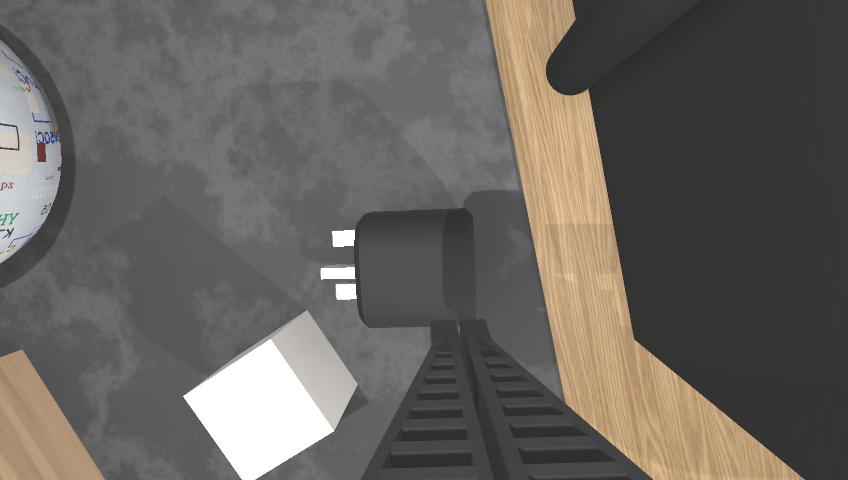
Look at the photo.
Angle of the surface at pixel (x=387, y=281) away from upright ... 90°
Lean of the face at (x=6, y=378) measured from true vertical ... 0°
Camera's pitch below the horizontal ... 83°
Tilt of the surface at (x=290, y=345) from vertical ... 0°
